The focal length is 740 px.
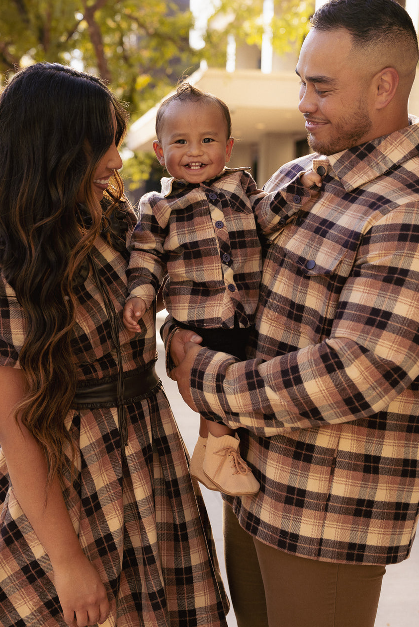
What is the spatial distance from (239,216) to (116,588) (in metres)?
1.07

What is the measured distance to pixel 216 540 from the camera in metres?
4.00

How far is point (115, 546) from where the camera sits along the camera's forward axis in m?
1.87

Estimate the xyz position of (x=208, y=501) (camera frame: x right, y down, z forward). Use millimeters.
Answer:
(-9, 1168, 4603)

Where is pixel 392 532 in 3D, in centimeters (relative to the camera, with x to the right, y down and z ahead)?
(44, 53, 180)

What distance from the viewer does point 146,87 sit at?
47.6ft

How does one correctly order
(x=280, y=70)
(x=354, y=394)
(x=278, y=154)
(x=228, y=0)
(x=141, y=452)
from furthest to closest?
(x=278, y=154)
(x=280, y=70)
(x=228, y=0)
(x=141, y=452)
(x=354, y=394)

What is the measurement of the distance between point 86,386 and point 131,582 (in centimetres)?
53

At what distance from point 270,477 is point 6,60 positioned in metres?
13.9

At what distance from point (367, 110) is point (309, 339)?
59 cm

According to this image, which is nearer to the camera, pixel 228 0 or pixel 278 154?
pixel 228 0

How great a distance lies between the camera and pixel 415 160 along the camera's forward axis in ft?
5.95

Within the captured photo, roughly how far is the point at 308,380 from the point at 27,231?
728mm

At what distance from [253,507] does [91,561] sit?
0.43m

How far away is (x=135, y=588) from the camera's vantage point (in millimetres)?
1936

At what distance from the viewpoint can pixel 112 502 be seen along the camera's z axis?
1.87 m

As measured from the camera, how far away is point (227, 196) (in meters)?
2.25

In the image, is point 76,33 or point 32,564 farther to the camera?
point 76,33

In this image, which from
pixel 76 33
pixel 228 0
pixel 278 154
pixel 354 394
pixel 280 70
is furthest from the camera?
pixel 278 154

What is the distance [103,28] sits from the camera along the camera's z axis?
1235 centimetres

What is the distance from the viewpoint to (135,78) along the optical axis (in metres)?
13.7

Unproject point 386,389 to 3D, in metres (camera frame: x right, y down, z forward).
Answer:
(0.39, 0.17, 1.63)

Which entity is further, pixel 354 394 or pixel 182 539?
pixel 182 539
